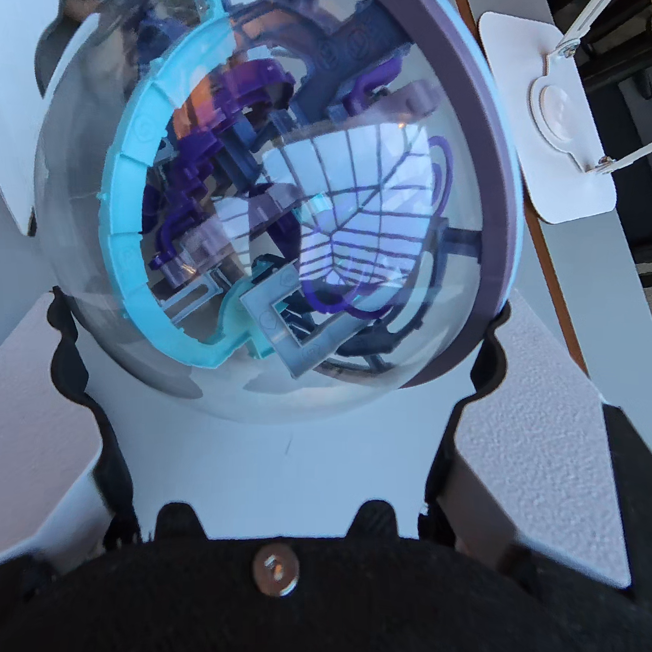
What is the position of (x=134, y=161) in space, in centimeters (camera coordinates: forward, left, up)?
(8.4, 4.5, 3.9)

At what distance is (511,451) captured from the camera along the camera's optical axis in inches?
2.96

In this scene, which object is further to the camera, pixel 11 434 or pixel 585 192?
pixel 585 192

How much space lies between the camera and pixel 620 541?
0.211 ft

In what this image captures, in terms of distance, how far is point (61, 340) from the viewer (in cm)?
8.9

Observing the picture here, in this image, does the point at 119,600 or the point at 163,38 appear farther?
the point at 163,38

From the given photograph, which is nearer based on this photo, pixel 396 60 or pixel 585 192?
pixel 396 60

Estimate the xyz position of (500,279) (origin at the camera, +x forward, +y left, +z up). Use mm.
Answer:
(101, -42, 12)

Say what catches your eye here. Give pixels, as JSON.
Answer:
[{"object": "turquoise ring", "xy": [130, 196]}]

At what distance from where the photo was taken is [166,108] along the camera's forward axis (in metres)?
0.084

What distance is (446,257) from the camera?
9.7 cm

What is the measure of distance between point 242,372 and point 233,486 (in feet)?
0.463

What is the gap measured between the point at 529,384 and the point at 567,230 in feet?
1.338

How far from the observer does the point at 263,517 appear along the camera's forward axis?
223 mm

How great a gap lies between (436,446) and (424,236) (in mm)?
235

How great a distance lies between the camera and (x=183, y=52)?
0.082 meters

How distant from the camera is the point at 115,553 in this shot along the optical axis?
0.169 ft

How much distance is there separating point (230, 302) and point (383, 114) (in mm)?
56
